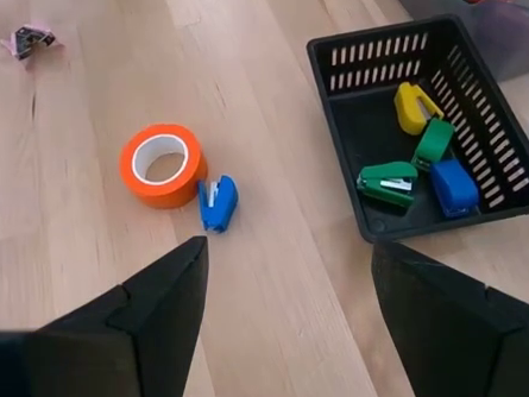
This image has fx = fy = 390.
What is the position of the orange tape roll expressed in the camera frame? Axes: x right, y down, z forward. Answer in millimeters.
(-76, -19, 306)

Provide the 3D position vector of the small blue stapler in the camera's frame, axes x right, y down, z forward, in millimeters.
(-28, 10, 271)

